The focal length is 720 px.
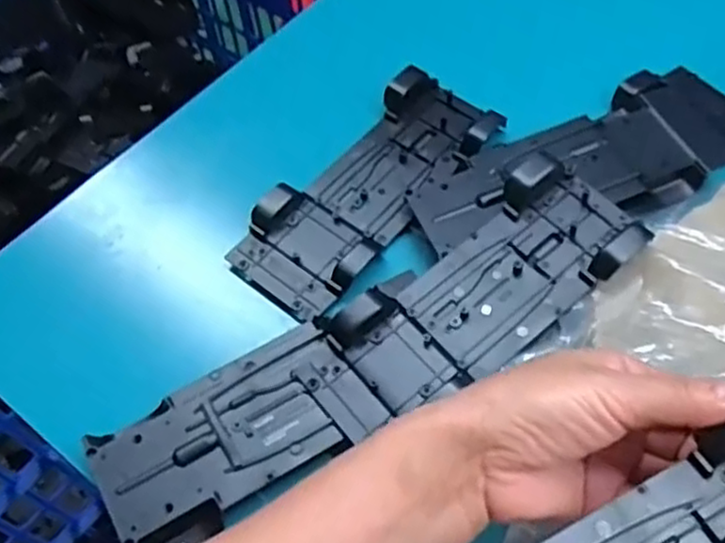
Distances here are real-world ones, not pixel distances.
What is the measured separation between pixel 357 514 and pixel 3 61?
34.29 inches

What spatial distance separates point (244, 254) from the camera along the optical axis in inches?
16.81

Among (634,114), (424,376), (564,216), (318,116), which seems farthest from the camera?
(318,116)

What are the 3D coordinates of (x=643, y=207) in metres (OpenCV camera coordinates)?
(0.168, -0.038, 0.419)

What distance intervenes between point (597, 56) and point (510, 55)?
111mm

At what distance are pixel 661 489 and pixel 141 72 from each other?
745mm

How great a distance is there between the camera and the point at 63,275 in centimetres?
44.0

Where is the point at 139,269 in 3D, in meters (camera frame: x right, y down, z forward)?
(-0.136, -0.001, 0.445)

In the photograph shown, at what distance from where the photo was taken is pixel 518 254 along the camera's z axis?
0.390 meters

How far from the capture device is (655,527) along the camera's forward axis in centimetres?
26.2

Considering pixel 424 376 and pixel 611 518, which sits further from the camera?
pixel 424 376

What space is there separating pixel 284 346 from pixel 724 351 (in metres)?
0.219

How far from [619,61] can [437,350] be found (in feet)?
1.826

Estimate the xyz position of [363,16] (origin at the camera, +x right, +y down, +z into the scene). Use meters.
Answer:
(0.001, -0.218, 0.612)

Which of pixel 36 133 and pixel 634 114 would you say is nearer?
pixel 634 114

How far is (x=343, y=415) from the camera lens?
1.180 ft

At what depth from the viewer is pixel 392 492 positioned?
10.78 inches

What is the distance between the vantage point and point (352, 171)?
46.0cm

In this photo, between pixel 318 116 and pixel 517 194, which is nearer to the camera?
pixel 517 194

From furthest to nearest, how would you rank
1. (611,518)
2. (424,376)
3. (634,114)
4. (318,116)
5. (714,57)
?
(714,57) > (318,116) > (634,114) > (424,376) > (611,518)

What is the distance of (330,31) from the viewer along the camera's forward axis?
0.586 metres

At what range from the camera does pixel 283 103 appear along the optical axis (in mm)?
565

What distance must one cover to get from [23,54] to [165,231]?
2.087ft
